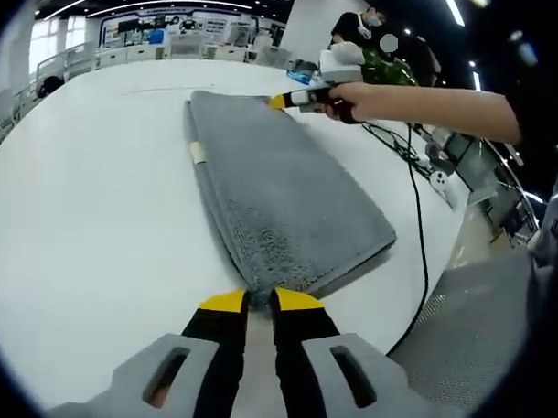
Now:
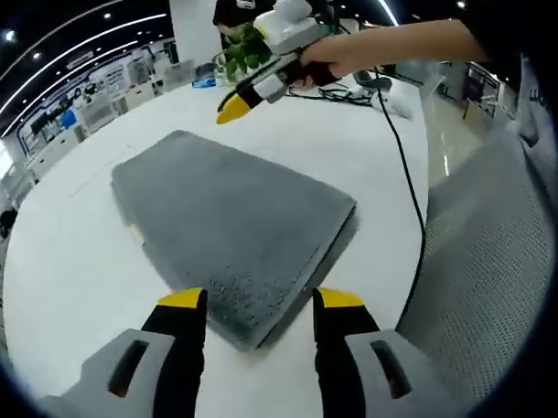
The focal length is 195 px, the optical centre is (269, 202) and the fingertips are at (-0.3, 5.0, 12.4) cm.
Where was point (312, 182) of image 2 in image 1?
[367, 201]
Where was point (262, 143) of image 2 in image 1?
[340, 151]
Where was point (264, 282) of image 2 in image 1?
[309, 256]
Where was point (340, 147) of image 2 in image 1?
[395, 193]
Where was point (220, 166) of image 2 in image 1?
[293, 145]
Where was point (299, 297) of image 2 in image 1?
[328, 285]
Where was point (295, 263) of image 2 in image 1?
[339, 254]
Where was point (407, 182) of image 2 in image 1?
[421, 255]
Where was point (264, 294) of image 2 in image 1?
[304, 266]
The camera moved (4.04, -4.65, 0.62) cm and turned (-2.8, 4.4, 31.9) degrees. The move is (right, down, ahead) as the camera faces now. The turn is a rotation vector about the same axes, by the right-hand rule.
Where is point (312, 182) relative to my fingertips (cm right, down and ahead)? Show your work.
In image 1: (367, 201)
Lens distortion: too large to triangulate
Depth ≈ 21.3 cm
Right of the camera = (x − centre x) × depth / focal length = (312 − 269) × 21.3 / 195 = 4.7 cm
Down from the camera = (y − centre y) × depth / focal length = (182 − 202) × 21.3 / 195 = -2.2 cm
Offset = (right, down, depth) − fingertips = (4.7, -2.2, 21.3) − (-0.3, 5.0, 12.4) = (5.0, -7.2, 8.9) cm
If I closed now, would that point be between the fingertips? no
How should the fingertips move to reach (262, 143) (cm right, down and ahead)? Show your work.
In image 1: (340, 151)
Lens distortion: too large to triangulate
Depth ≈ 31.8 cm
Right of the camera ≈ -1.3 cm
Down from the camera ≈ -10.1 cm
Offset = (right, down, depth) − fingertips = (-1.3, -10.1, 31.8) − (-0.3, 5.0, 12.4) = (-1.0, -15.1, 19.4) cm
If I closed now, would that point be between the fingertips? no
